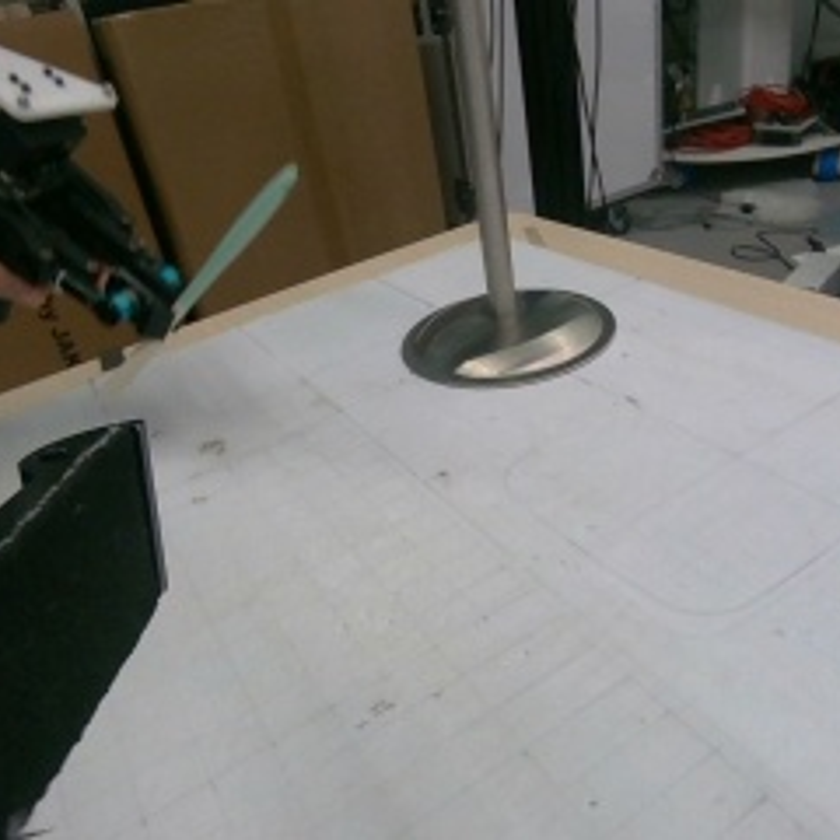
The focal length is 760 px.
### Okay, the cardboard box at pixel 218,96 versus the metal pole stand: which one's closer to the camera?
The metal pole stand.

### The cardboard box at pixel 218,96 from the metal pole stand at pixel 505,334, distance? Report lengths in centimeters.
167.8 cm.

